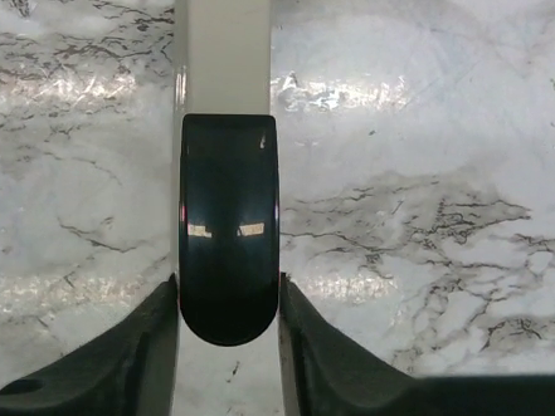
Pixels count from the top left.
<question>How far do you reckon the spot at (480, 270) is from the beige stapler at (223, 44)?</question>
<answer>0.140 meters.</answer>
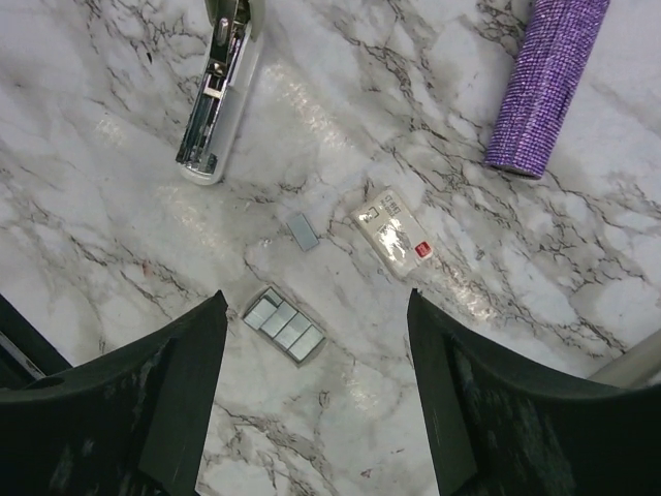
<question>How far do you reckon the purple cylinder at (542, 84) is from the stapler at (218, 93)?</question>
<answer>0.188 meters.</answer>
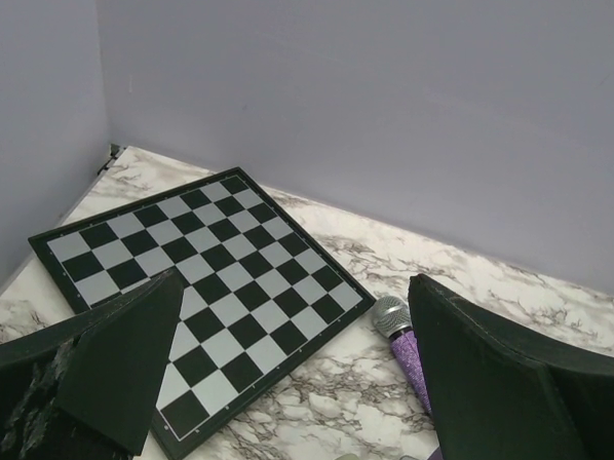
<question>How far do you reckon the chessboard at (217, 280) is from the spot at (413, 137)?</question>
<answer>0.351 meters.</answer>
